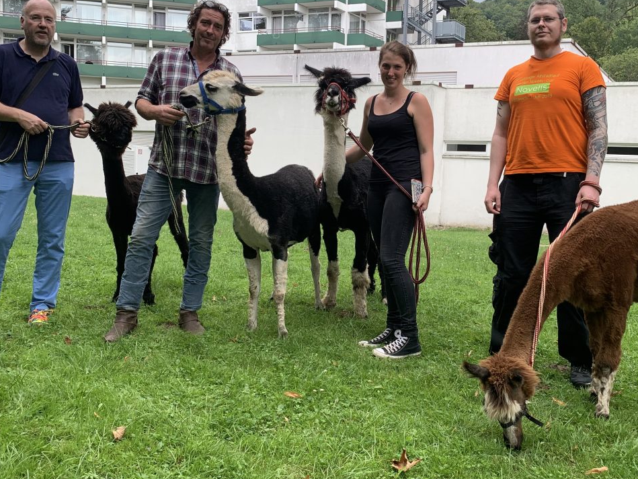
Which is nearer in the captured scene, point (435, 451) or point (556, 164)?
point (435, 451)

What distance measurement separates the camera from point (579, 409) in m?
3.53

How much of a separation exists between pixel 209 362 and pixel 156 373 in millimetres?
398

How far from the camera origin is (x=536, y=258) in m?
4.01

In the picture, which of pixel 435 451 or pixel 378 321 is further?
pixel 378 321

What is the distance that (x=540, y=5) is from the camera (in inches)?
146

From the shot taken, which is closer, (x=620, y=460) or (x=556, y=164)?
(x=620, y=460)

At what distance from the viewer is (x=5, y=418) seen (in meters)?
3.23

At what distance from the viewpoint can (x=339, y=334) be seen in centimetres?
515

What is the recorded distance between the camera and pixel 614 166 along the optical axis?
15755 mm

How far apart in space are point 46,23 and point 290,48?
1573 inches

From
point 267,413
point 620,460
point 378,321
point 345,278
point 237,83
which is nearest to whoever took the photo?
point 620,460

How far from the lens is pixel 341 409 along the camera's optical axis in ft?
11.7

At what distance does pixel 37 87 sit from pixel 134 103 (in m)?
0.77

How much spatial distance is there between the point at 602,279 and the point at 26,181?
432cm

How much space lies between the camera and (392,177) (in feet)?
14.7

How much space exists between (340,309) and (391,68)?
2761 millimetres

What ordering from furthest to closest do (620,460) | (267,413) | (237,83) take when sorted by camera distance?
(237,83) > (267,413) > (620,460)

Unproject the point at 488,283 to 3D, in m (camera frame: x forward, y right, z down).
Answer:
(7.89, 2.43, 0.63)

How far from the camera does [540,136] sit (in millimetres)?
3711

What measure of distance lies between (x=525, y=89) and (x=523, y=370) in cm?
200

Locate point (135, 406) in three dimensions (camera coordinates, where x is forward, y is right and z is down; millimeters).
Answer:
(3400, -1073, 980)

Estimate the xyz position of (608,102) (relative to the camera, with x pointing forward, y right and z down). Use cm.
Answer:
(1550, 833, -393)
